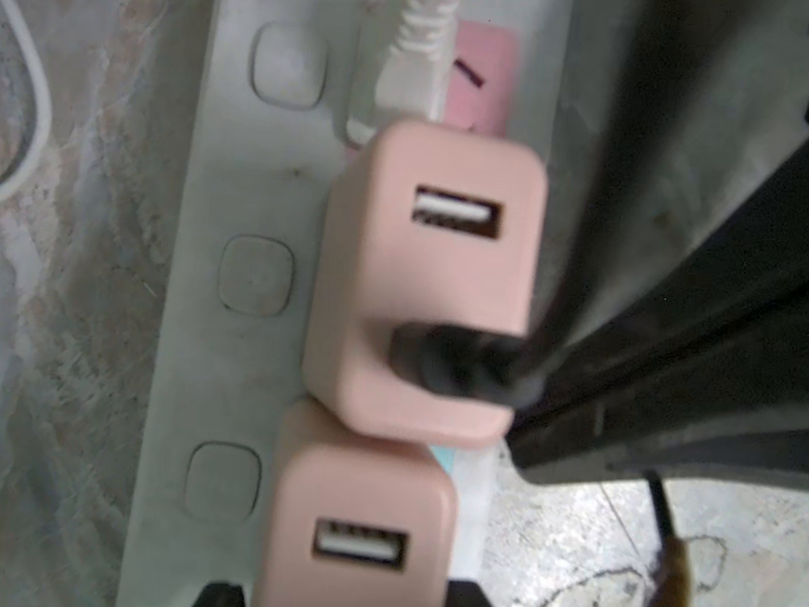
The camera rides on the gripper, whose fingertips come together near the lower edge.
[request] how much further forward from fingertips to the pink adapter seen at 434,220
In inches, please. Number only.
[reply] 0.3
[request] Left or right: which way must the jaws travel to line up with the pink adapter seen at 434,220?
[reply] right
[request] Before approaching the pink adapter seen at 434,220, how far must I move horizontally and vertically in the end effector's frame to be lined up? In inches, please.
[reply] 0.5 right / 2.5 up
